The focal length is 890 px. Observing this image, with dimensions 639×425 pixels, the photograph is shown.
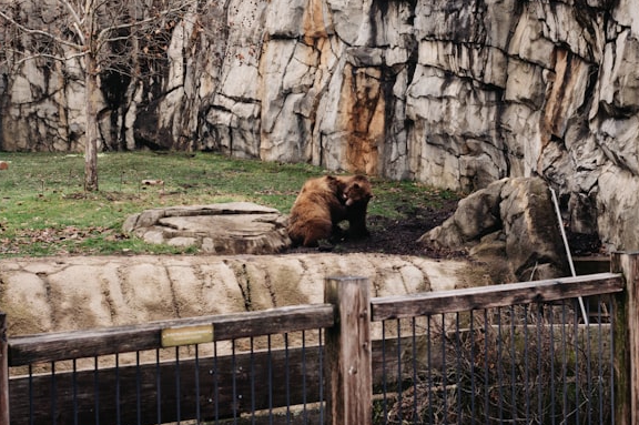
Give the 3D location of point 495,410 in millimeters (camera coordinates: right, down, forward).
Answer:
(1477, 1656, 7483)

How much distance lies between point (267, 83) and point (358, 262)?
14.3m

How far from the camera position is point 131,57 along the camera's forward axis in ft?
91.0

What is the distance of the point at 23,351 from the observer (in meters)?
3.49

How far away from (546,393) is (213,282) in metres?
5.17

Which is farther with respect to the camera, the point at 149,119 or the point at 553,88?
the point at 149,119

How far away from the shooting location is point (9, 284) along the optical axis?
406 inches

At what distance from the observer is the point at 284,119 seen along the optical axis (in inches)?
1005

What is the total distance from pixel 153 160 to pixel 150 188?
586cm

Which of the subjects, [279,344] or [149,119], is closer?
[279,344]

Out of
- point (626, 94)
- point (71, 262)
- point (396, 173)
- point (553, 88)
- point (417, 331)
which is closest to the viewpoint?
point (417, 331)

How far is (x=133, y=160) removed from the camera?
24788 mm

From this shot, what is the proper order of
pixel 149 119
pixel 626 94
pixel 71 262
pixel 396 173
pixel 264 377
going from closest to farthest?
pixel 264 377
pixel 71 262
pixel 626 94
pixel 396 173
pixel 149 119

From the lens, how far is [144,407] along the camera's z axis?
270 inches

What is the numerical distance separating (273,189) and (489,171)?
4963 mm

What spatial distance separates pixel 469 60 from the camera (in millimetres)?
19274

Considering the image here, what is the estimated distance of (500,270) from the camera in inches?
517

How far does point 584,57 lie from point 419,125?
6728 millimetres

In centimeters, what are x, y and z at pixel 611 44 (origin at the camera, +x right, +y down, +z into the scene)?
(467, -268, 1404)

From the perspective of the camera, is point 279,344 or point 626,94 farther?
point 626,94

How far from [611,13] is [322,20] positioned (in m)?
11.8

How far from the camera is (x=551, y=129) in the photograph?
16306 mm

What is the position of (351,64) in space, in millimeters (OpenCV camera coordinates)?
(830, -3867, 23166)
